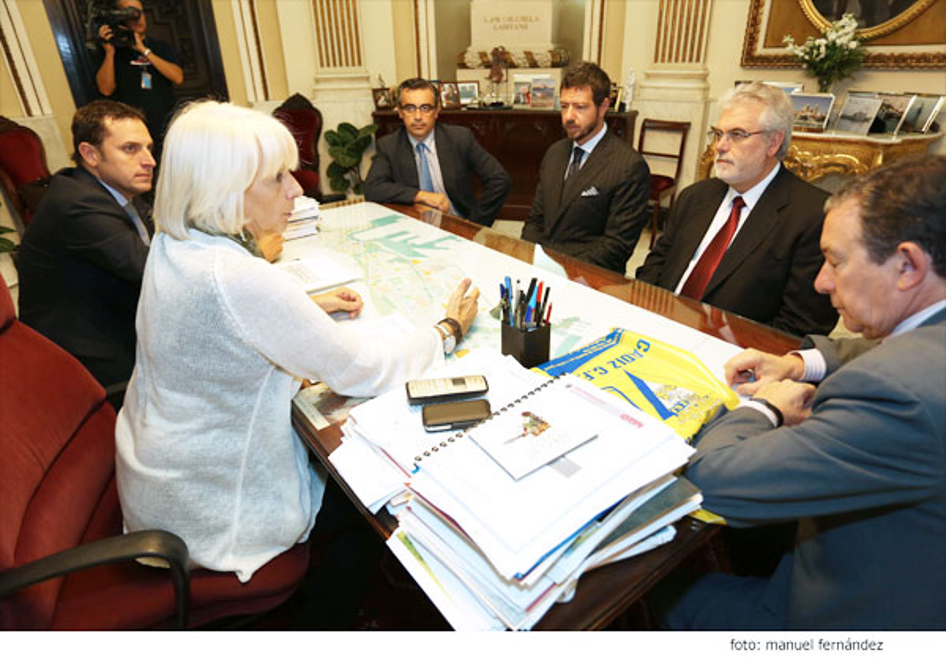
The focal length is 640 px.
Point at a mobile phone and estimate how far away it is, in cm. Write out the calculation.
Pixel: (445, 388)
Endpoints: (407, 393), (487, 385)
Size in pixels = √((487 - 407)² + (393 - 385)²) = 80 px
Physical size ≈ 11.6 cm
Depth = focal length × physical size / size in pixels = 640 × 11.6 / 80 = 92.8 cm
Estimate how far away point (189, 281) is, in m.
0.91
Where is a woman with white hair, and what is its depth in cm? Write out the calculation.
Pixel: (238, 352)
Endpoints: (234, 570), (248, 111)
Size in pixels = √((248 - 234)² + (570 - 111)²) = 459 px
Physical size ≈ 70.2 cm
Depth = focal length × physical size / size in pixels = 640 × 70.2 / 459 = 97.9 cm
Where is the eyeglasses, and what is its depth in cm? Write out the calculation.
Pixel: (730, 134)
Endpoints: (707, 136), (770, 131)
Size in pixels = √((770 - 707)² + (136 - 131)²) = 63 px
Physical size ≈ 15.1 cm
Depth = focal length × physical size / size in pixels = 640 × 15.1 / 63 = 153.4 cm
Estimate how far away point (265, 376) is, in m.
0.97
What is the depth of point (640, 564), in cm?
72.8
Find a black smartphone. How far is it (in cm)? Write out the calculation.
Pixel: (454, 414)
Endpoints: (423, 418), (489, 409)
Size in pixels = √((489 - 423)² + (418 - 409)²) = 67 px
Physical size ≈ 9.1 cm
Depth = focal length × physical size / size in pixels = 640 × 9.1 / 67 = 86.9 cm
